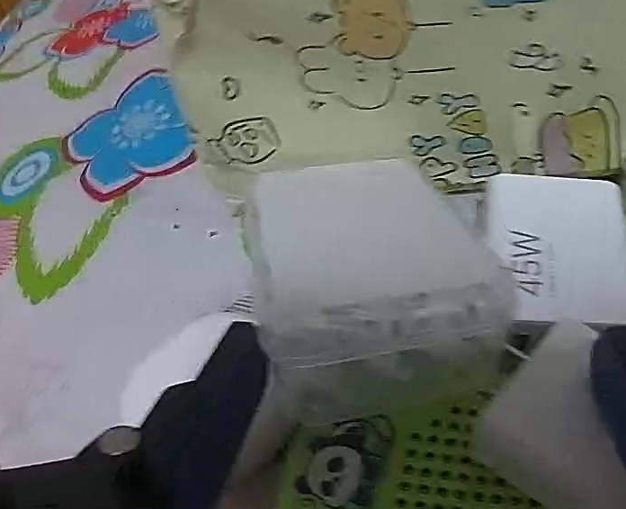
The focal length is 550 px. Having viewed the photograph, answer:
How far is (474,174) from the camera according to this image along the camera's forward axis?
0.18m

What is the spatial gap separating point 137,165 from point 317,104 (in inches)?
4.66

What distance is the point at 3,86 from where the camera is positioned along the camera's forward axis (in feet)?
1.07

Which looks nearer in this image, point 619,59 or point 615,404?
point 615,404

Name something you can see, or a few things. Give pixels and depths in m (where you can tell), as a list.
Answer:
- yellow cartoon-print box [465,24]: 0.135 m
- clear plastic case [375,260]

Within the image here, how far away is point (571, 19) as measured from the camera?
0.434 ft

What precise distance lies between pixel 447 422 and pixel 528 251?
5.4 centimetres

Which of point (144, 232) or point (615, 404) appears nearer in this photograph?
point (615, 404)

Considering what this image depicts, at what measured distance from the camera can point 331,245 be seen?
0.463ft

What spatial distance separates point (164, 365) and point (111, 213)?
0.09 m

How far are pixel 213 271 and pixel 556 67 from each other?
0.14 m

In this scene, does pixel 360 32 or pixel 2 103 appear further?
pixel 2 103

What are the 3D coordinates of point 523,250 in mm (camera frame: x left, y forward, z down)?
(-60, 150, 0)

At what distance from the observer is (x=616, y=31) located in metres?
0.14

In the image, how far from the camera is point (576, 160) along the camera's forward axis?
0.18 meters

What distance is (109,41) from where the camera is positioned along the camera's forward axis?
1.089 ft

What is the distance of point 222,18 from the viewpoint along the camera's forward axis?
13.6 centimetres

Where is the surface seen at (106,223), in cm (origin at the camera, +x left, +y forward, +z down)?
(8.8, 22.4, -1.1)
